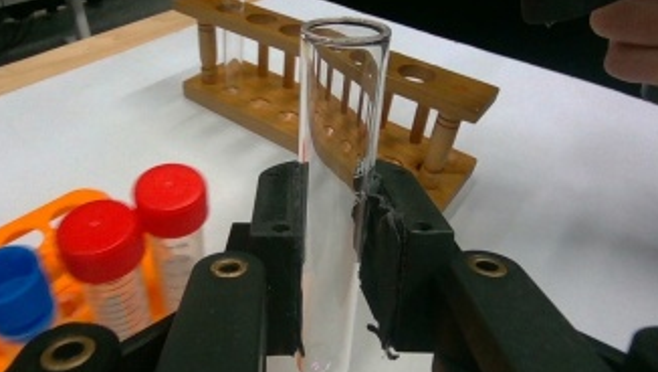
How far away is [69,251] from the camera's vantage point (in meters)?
0.099

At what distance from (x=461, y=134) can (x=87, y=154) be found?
29.7cm

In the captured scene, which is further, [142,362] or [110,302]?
[110,302]

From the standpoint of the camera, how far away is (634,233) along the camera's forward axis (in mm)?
310

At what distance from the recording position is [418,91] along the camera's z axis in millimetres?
254

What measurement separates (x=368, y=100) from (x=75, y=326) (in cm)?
5.5

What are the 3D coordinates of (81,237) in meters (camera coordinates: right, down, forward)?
(-0.060, 0.013, 0.102)

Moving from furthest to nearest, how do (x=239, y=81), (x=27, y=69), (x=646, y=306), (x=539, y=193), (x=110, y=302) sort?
(x=27, y=69) → (x=239, y=81) → (x=539, y=193) → (x=646, y=306) → (x=110, y=302)

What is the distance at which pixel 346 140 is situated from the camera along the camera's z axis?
0.073 m

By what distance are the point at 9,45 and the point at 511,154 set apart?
2044mm

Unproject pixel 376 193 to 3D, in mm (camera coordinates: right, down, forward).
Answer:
(9, 1, 86)

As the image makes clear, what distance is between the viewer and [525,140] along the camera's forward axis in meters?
0.381

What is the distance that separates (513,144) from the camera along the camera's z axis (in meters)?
0.374

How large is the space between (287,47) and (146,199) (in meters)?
0.201

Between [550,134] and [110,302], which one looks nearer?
[110,302]

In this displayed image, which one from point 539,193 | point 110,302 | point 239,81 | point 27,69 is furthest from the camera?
point 27,69

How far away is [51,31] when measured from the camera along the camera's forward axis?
1809 millimetres

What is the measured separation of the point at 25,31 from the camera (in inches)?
70.07

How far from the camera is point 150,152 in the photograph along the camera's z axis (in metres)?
0.319

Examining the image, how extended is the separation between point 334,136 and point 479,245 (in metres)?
0.236

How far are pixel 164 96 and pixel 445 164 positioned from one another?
248mm

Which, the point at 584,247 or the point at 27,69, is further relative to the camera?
the point at 27,69

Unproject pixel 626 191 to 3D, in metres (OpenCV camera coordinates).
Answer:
(0.220, 0.004, 0.344)
